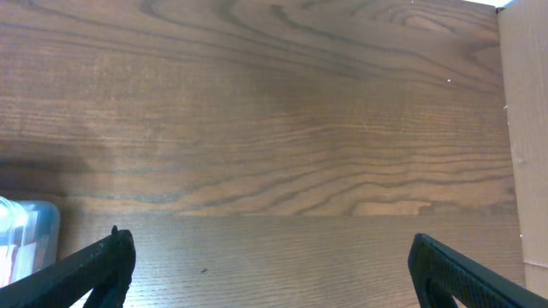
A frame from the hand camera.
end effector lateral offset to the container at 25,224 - 22 centimeters left
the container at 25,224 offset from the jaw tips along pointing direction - 12 centimeters
